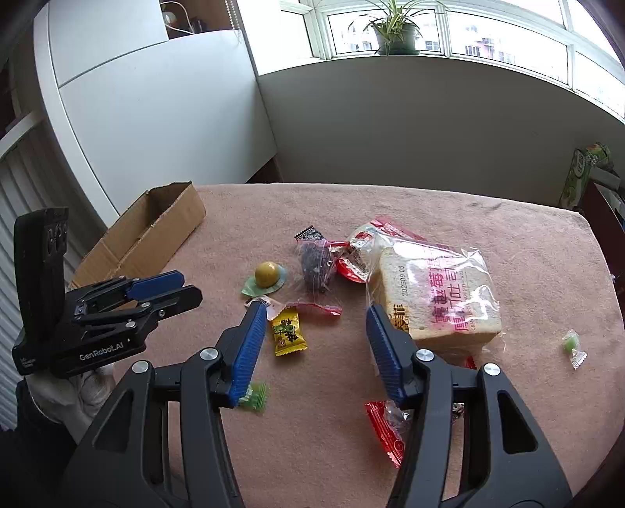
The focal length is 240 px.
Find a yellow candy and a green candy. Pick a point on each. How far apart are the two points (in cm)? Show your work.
Yellow candy: pixel (288, 330), depth ≈ 19.7 cm
Green candy: pixel (256, 397), depth ≈ 16.2 cm
Offset across the image ≈ 5.5 cm
Depth offset = 19.7 - 16.2 = 3.5 cm
Total distance = √(offset across the image² + depth offset²) = √(5.5² + 3.5²) = 6.5 cm
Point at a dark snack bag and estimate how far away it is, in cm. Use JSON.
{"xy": [315, 264], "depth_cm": 21.9}
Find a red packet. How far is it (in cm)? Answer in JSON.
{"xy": [385, 428], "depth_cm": 12.0}
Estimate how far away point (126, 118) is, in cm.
33.9
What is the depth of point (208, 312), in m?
0.239
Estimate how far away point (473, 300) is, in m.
0.148
